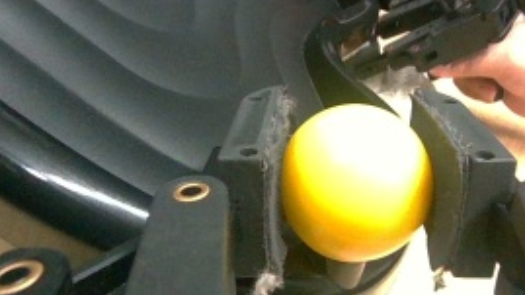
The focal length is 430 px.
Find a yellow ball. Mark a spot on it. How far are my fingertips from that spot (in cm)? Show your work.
Where the fingertips would meet: pixel (344, 140), depth ≈ 11.4 cm
Yellow ball: pixel (356, 161), depth ≈ 8.6 cm
Ahead = object depth - fingertip depth = 8.6 - 11.4 = -2.8 cm
Right of the fingertips ≈ 0.0 cm
Down from the fingertips ≈ 0.2 cm
Total distance = sqrt(ahead^2 + right^2 + down^2) = sqrt((-2.8)^2 + 0.0^2 + 0.2^2) = 2.8 cm
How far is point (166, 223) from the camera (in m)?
0.07
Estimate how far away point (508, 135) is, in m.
0.39
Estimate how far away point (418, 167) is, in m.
0.09
